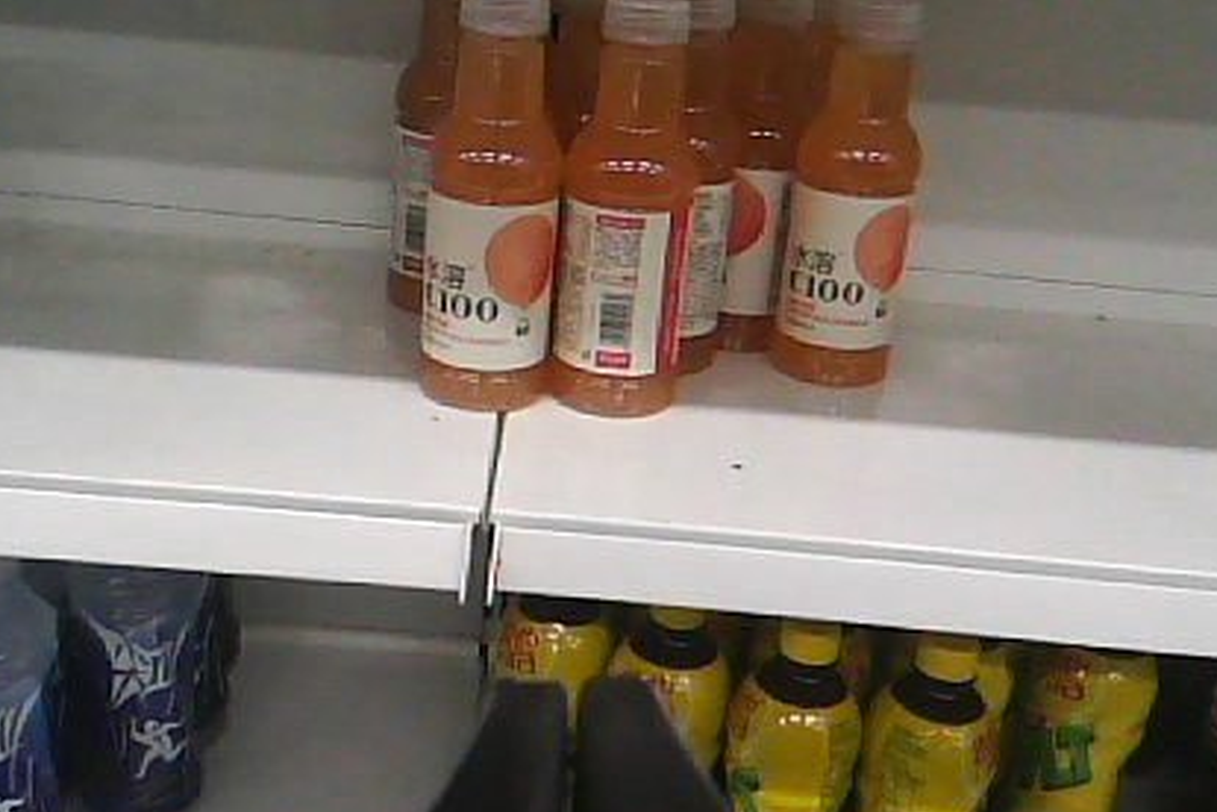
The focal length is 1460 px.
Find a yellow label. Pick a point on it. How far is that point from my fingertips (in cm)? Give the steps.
Where the fingertips would meet: pixel (573, 785), depth ~ 12.0 cm
Yellow label: pixel (789, 754), depth ~ 73.1 cm
Ahead = object depth - fingertip depth = 73.1 - 12.0 = 61.1 cm
Right of the fingertips ~ 10.8 cm
Down from the fingertips ~ 13.7 cm
Straight-line distance = sqrt(ahead**2 + right**2 + down**2) = sqrt(61.1**2 + 10.8**2 + 13.7**2) = 63.5 cm
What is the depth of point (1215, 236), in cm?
90.3
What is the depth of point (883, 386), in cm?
78.1
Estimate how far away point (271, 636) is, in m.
1.029
